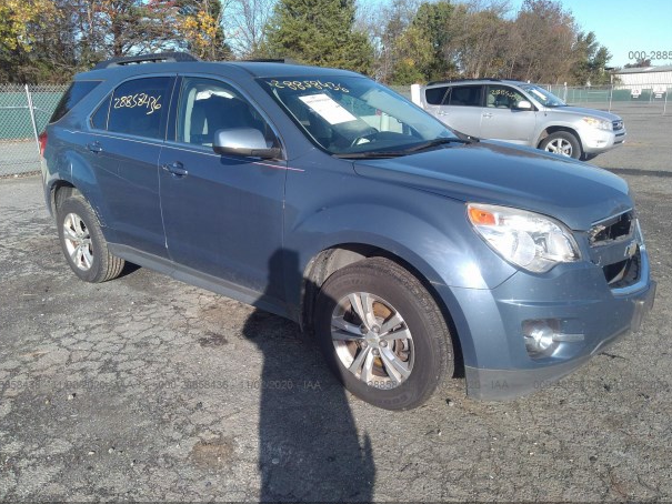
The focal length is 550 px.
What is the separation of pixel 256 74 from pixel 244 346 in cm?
182

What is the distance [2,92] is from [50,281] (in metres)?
17.0

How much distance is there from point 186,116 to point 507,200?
2.34 meters

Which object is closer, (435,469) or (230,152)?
(435,469)

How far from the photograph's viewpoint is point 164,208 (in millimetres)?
3870

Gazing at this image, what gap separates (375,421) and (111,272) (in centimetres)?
299

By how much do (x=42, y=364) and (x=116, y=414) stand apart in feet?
2.98

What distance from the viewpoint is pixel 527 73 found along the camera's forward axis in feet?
161

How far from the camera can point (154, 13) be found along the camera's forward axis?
25.4 m

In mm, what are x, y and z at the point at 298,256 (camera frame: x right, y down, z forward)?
(-215, 28, 3156)

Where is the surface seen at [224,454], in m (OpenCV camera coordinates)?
(-0.54, 0.98, 2.69)

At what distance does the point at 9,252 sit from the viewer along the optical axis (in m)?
6.05

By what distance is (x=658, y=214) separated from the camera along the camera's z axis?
7.08 m

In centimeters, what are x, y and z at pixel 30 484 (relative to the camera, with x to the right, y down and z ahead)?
(-138, 105, 251)

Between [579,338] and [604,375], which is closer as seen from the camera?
[579,338]

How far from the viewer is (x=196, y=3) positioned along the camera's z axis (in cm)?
2919

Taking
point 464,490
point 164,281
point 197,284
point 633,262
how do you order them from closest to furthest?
1. point 464,490
2. point 633,262
3. point 197,284
4. point 164,281

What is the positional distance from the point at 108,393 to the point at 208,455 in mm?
912

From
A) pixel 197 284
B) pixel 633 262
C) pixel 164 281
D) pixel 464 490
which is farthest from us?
pixel 164 281

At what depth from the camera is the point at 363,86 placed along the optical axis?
13.7ft

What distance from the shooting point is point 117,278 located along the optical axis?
5.14 m

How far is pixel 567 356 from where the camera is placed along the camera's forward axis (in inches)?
103

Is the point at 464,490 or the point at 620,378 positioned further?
the point at 620,378
